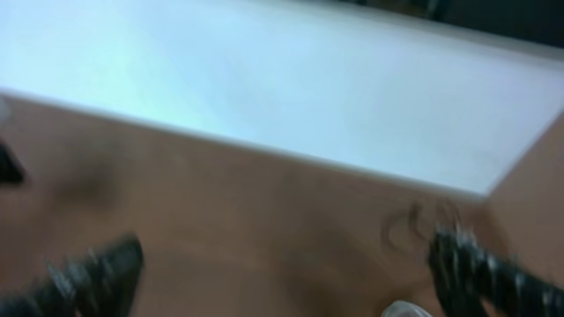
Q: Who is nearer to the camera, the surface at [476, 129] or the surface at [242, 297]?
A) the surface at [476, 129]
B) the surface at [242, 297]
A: B)
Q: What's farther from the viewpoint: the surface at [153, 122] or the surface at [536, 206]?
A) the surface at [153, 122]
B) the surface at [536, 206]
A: A)
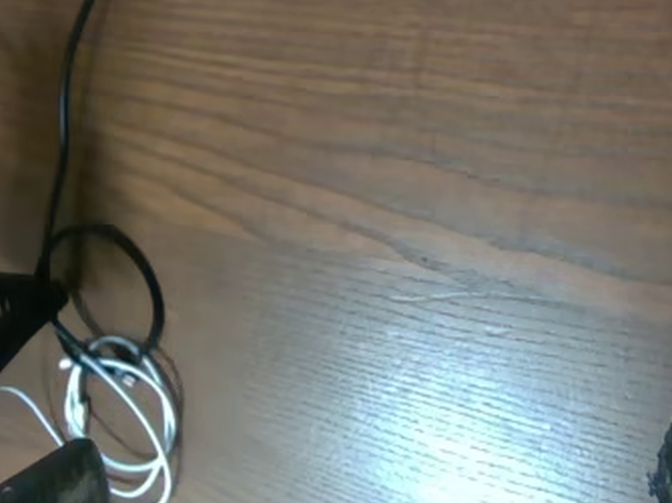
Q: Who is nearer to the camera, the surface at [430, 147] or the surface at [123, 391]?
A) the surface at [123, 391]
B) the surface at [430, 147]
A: B)
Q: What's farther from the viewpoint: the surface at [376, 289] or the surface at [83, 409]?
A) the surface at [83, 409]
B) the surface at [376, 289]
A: A)
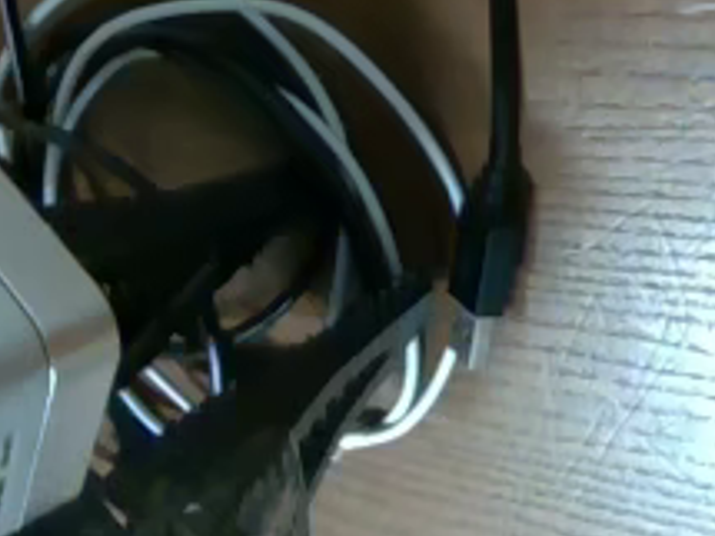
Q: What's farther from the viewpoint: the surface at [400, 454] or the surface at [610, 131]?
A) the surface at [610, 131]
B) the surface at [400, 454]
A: B)
